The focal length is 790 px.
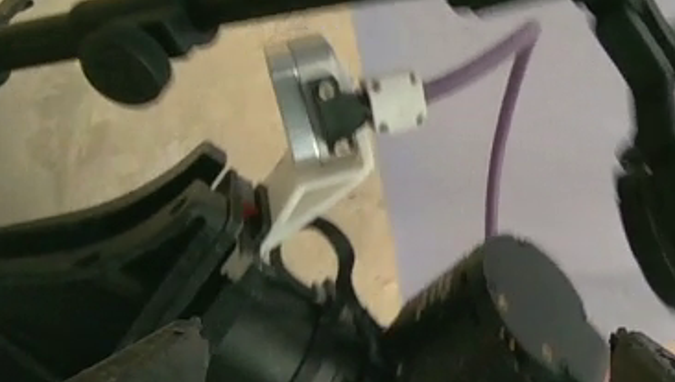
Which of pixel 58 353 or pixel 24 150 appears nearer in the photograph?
pixel 58 353

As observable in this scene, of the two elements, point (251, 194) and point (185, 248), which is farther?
point (251, 194)

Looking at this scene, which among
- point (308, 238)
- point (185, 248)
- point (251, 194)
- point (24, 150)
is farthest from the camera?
point (308, 238)

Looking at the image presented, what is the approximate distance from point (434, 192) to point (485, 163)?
52 mm

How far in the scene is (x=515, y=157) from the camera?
608 mm

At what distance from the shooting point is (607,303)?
60.4cm

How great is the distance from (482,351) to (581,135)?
35.5 cm

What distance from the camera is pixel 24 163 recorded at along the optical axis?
0.36m

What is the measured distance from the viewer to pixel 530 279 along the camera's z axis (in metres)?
0.28

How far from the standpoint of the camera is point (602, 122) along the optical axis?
0.57 metres

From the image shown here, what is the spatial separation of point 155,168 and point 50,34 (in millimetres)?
193

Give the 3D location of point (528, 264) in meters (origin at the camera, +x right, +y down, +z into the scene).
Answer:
(0.071, 0.027, 0.286)

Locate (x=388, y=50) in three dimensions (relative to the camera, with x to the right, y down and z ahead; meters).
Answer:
(0.043, -0.111, 0.634)

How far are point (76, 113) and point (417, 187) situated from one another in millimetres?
327

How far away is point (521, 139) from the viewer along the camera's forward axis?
602 mm

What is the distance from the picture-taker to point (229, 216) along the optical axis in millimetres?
266

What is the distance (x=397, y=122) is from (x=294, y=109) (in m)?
0.03

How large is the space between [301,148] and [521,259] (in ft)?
0.29

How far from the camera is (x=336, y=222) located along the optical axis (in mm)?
579

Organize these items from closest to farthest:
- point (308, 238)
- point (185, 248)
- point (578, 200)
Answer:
1. point (185, 248)
2. point (308, 238)
3. point (578, 200)

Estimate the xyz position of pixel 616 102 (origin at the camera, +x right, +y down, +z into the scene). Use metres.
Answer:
(0.206, -0.065, 0.562)

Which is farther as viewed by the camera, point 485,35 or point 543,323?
point 485,35

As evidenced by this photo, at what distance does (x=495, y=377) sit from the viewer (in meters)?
0.27
